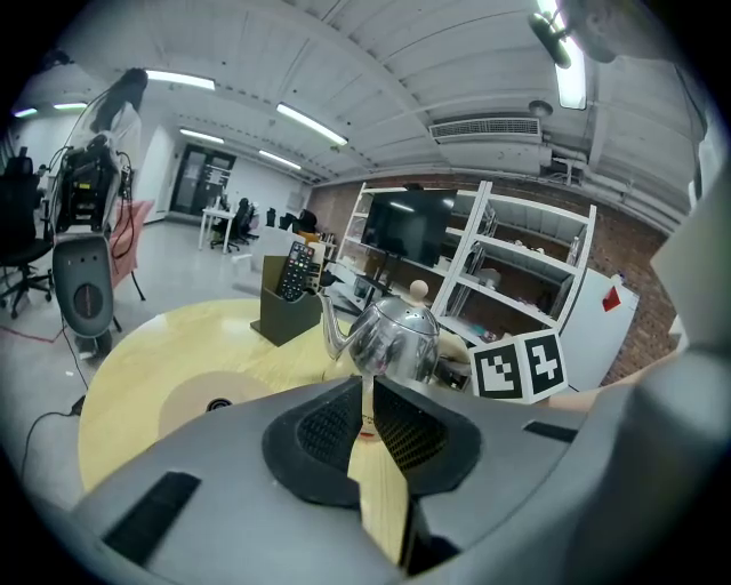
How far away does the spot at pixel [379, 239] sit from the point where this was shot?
79 inches
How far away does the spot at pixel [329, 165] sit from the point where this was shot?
170 inches
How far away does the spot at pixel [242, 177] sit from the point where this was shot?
163 inches
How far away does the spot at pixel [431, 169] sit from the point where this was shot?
92 inches
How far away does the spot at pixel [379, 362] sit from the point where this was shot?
7 inches
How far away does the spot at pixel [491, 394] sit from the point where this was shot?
5 inches
